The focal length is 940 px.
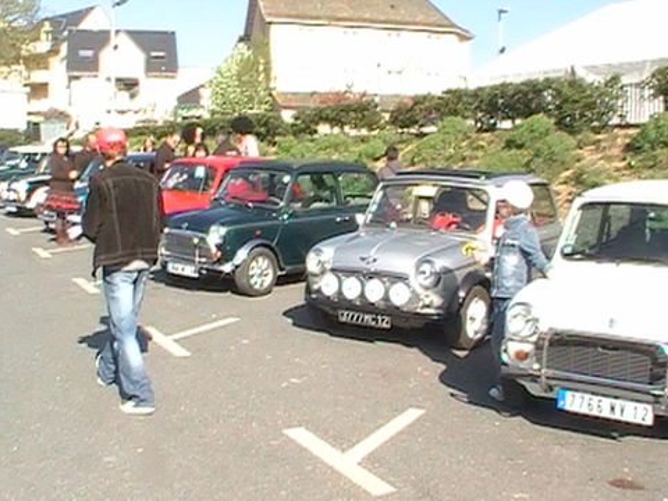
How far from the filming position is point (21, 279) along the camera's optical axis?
41.1 feet

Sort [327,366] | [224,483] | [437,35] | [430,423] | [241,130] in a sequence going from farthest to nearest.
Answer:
[437,35] → [241,130] → [327,366] → [430,423] → [224,483]

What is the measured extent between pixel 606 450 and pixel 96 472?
313cm

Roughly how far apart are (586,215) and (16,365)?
482 cm

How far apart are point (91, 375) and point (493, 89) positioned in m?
16.4

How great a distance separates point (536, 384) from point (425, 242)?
9.75 feet

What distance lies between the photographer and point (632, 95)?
20451 mm

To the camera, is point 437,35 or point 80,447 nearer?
point 80,447

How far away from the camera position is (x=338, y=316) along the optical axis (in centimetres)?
877

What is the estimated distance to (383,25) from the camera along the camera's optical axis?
57313 millimetres

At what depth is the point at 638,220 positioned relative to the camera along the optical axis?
714 cm

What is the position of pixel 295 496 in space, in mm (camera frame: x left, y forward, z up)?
(207, 5071, -1328)

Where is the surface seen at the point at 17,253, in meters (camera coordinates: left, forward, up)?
(5.15, 15.14, -0.06)

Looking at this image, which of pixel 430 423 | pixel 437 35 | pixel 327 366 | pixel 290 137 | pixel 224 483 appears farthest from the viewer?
pixel 437 35

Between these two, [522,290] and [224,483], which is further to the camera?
[522,290]

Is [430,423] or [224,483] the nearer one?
[224,483]

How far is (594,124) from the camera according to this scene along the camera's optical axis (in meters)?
19.8

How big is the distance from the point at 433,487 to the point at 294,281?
24.3 feet

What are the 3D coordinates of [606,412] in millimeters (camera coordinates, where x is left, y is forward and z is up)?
(-1680, 5841, -1001)

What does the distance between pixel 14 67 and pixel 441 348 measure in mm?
65961

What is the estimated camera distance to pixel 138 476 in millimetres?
5317

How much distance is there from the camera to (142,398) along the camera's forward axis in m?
6.52

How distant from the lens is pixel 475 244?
890cm
